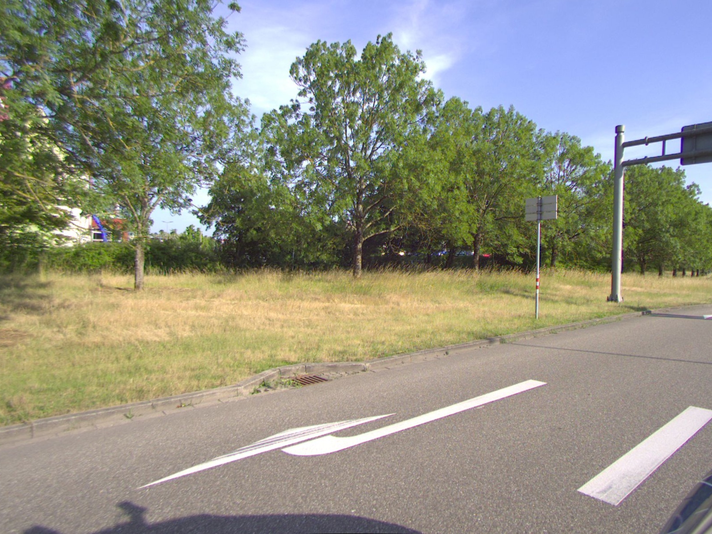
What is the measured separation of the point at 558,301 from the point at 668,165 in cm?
4309

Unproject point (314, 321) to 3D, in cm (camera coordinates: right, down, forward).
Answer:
(-99, 124, 1055)

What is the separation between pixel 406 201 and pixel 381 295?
750 cm

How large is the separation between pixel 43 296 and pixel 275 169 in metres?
9.06

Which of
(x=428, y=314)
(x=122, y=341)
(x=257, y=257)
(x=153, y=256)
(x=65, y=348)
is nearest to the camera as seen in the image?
(x=65, y=348)

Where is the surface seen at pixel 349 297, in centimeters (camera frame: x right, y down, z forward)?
(-22, 95, 1427)

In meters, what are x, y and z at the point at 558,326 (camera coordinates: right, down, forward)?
(4.94, 1.40, 10.77)

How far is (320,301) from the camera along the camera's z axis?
12.9m

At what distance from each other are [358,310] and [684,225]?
130 feet

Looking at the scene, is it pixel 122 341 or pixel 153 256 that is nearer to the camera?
pixel 122 341

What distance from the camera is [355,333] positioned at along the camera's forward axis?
8999 millimetres

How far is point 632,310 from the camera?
48.5 feet

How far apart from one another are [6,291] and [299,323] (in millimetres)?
8550

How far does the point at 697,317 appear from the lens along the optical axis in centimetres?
1351

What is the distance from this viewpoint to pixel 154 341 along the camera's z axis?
781cm

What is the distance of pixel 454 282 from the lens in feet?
59.1

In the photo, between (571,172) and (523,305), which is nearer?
(523,305)

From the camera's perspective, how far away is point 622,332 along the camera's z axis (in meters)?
10.4

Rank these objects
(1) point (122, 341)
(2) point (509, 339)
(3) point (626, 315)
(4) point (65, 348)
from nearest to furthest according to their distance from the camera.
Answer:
(4) point (65, 348) < (1) point (122, 341) < (2) point (509, 339) < (3) point (626, 315)

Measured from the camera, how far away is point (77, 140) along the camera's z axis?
915cm

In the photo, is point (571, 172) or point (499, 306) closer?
point (499, 306)

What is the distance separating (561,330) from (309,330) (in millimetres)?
6070

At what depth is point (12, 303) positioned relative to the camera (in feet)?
36.3
